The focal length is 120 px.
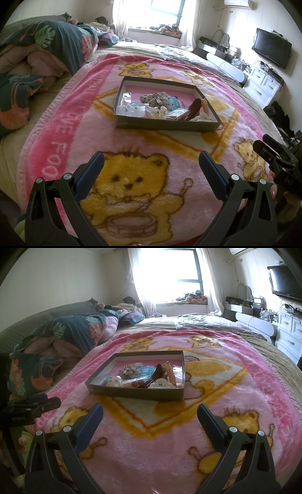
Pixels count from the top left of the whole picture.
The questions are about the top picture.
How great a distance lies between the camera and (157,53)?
0.97 m

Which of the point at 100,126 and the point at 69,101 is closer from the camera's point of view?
the point at 100,126

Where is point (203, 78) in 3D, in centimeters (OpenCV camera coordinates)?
(35.8, -28.6, 68.9)

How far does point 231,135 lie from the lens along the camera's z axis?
32.6 cm

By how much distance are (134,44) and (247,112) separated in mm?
1418

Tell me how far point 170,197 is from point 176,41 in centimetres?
313.2

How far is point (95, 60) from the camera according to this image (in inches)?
21.53

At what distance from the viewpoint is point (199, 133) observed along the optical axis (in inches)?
12.08

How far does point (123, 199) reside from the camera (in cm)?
15.7

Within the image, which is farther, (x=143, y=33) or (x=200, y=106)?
(x=143, y=33)

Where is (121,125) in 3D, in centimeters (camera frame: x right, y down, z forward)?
(-6.8, 1.2, 27.1)

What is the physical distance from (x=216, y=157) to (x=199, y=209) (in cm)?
13.7

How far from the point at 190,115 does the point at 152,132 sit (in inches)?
5.13

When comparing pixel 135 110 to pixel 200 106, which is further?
pixel 200 106

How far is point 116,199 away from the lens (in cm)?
15.4

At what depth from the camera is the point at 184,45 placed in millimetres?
2384

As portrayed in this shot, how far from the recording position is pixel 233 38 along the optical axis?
1545mm
